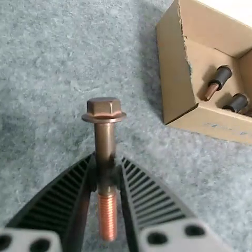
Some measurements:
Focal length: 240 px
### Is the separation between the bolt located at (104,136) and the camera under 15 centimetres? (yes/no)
yes

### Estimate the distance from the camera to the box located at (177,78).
24.7 centimetres

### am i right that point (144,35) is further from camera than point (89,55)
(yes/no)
yes

